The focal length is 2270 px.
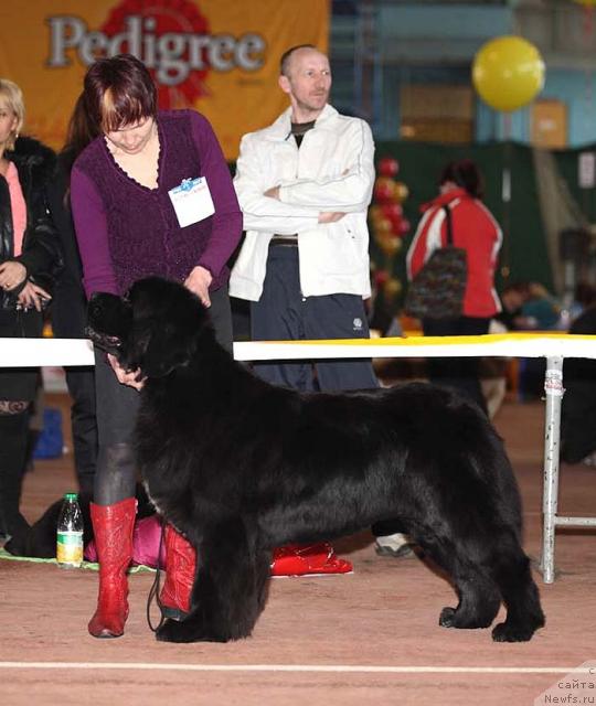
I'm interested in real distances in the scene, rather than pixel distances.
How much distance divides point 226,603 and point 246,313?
5256 millimetres

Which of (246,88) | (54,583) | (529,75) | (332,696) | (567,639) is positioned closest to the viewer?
(332,696)

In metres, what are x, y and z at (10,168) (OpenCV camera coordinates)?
(-1.24, -0.80, 9.80)

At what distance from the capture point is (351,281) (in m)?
9.53

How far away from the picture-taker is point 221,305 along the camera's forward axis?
24.9 ft

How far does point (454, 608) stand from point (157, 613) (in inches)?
41.8

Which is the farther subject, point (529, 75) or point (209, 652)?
point (529, 75)

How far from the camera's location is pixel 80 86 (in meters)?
23.1

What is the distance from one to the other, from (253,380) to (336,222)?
2528 mm

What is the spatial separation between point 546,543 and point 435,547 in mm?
1384

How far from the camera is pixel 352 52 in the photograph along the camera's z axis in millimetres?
43147

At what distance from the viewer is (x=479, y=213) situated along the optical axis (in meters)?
15.2

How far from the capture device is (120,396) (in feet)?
24.2

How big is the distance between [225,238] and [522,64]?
66.4 feet

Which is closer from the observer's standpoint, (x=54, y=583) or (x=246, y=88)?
(x=54, y=583)

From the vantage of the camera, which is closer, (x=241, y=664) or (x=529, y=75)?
(x=241, y=664)

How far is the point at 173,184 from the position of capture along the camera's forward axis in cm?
731

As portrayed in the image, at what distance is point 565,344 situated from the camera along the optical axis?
29.2ft

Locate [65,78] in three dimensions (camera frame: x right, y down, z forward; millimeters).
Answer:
(-2351, -2775, 23005)

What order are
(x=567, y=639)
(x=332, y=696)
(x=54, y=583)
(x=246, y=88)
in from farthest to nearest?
(x=246, y=88) > (x=54, y=583) > (x=567, y=639) > (x=332, y=696)

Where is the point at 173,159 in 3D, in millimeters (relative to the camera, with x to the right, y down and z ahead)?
(-401, -626, 7344)

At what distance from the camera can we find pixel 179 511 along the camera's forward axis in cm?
706

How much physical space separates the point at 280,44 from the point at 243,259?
13.0 meters
